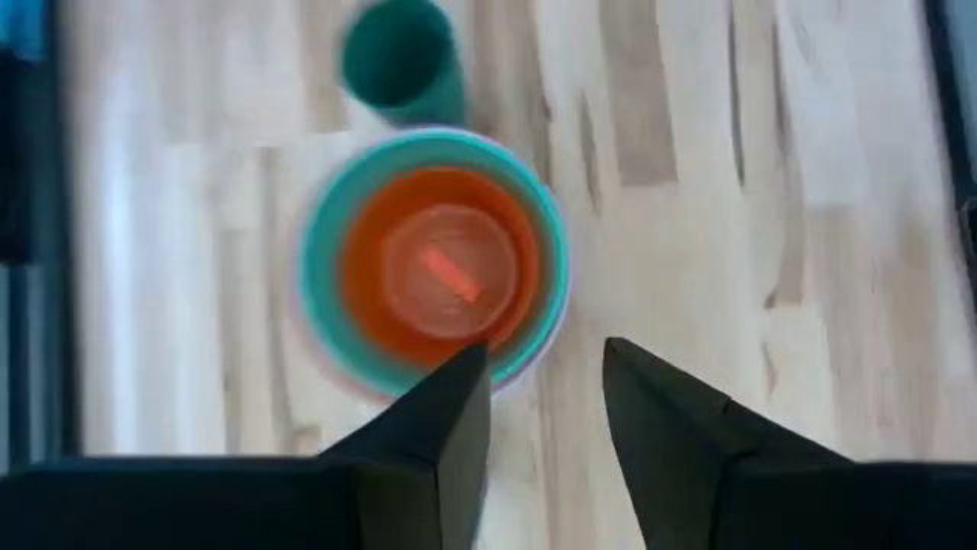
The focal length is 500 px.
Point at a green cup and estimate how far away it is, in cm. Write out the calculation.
Location: (402, 66)
Edge pixels: (342, 64), (458, 61)
Size in the image = √((458 - 342)² + (64 - 61)²) = 116 px
True size ≈ 8.0 cm
Depth = focal length × true size / size in the image = 500 × 8.0 / 116 = 34.5 cm
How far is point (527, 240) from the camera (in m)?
0.30
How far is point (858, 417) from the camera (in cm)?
35.2
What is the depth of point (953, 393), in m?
0.34
